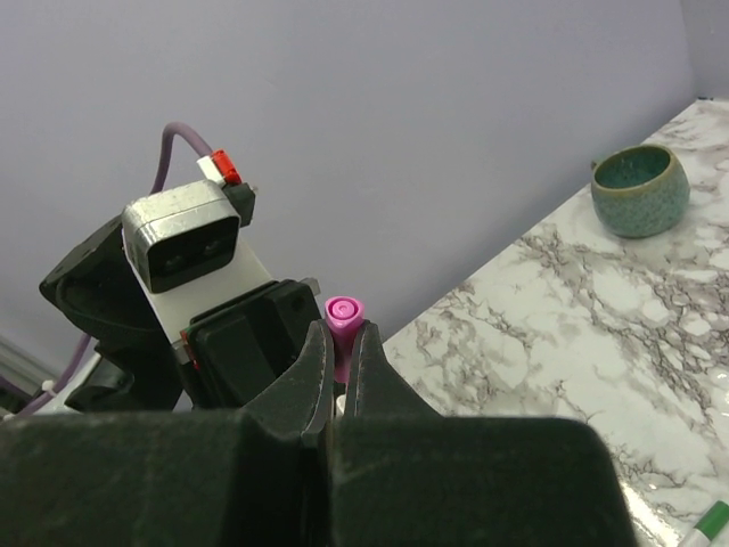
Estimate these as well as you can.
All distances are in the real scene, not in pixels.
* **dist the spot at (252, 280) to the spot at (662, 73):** 77.8 centimetres
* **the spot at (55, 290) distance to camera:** 24.5 centimetres
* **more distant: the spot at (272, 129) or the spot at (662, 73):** the spot at (662, 73)
